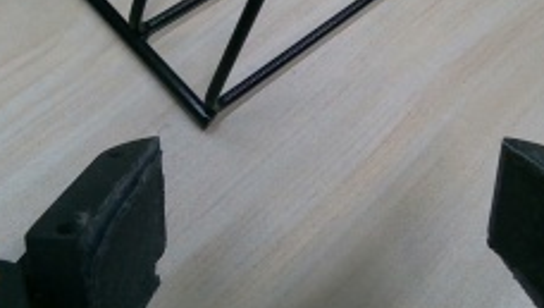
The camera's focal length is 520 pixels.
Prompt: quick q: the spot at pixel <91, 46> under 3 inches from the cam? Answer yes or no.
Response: No.

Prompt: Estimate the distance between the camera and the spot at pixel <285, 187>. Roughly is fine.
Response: 5 inches.

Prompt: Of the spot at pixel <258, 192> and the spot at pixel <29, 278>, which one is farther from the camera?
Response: The spot at pixel <258, 192>.

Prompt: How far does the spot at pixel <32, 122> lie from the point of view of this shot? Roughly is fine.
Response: 6 inches.

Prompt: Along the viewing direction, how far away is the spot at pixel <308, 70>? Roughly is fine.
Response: 6 inches.

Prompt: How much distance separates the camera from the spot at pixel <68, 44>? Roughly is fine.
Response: 6 inches.

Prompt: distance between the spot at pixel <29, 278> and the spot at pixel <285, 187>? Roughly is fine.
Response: 3 inches.

